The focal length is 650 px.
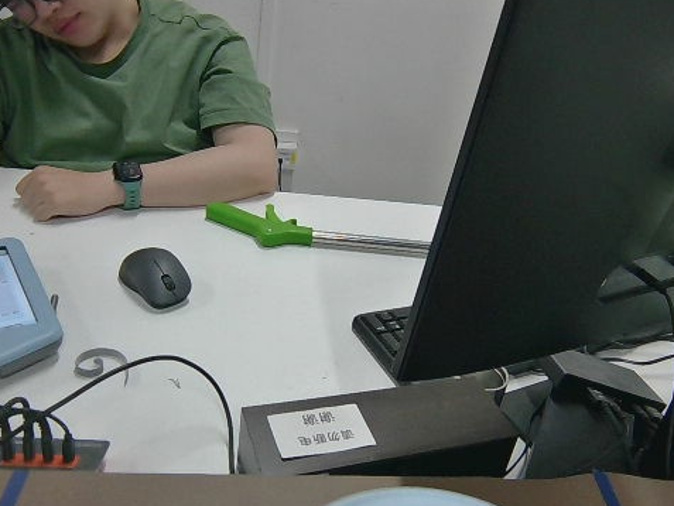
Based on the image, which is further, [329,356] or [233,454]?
[329,356]

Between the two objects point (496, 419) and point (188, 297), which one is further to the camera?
point (188, 297)

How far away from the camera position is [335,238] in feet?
3.09

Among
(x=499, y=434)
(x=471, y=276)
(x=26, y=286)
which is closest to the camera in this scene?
(x=471, y=276)

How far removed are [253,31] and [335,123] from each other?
0.41 meters

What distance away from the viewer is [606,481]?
465mm

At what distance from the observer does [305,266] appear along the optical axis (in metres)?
0.89

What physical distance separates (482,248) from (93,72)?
0.82 m

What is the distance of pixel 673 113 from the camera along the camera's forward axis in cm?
44.6

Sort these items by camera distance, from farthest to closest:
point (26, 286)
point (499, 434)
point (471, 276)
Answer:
point (26, 286)
point (499, 434)
point (471, 276)

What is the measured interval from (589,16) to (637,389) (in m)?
0.45

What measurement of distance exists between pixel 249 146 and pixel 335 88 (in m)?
1.29

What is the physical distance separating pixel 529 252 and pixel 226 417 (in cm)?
33.2

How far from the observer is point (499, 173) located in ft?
1.34

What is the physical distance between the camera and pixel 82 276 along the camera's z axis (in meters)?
0.80

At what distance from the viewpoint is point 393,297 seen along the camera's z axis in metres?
0.85

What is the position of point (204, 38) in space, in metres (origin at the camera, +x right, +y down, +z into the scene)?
(-0.217, -0.349, 1.091)

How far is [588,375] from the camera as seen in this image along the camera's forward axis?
654 millimetres

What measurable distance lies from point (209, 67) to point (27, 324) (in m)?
0.58

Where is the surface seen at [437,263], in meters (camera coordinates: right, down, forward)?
(0.067, 0.007, 0.435)

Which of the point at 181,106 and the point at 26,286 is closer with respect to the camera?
the point at 26,286

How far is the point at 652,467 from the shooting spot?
58.8 cm

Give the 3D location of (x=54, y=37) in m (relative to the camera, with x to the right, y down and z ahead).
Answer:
(-0.421, -0.321, 1.000)
